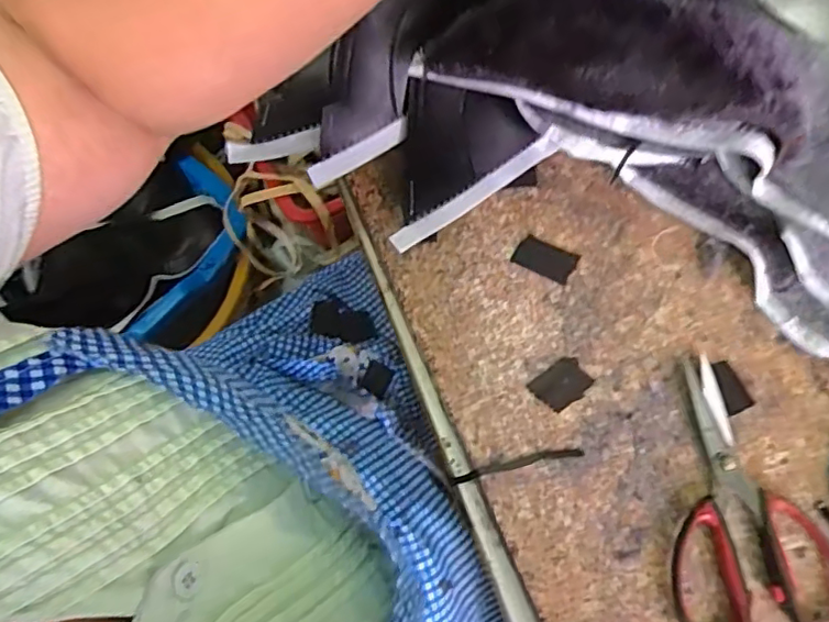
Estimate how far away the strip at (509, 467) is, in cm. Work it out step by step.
Edges: (451, 478), (581, 449)
Real size ≈ 9.4 cm
Apparent size = sqrt((581 - 451)^2 + (478 - 449)^2) = 133 px
Focal length ≈ 620 px
Depth = focal length * real size / apparent size = 620 * 9.4 / 133 = 43.8 cm
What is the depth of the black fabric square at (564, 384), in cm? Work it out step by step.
Edges: (534, 397), (578, 360)
Real size ≈ 4.1 cm
Apparent size = sqrt((578 - 534)^2 + (397 - 360)^2) = 57 px
Depth = focal length * real size / apparent size = 620 * 4.1 / 57 = 44.6 cm
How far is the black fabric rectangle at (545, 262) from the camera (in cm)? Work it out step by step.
Edges: (516, 245), (573, 271)
Real size ≈ 4.8 cm
Apparent size = sqrt((573 - 516)^2 + (271 - 245)^2) = 63 px
Depth = focal length * real size / apparent size = 620 * 4.8 / 63 = 47.2 cm
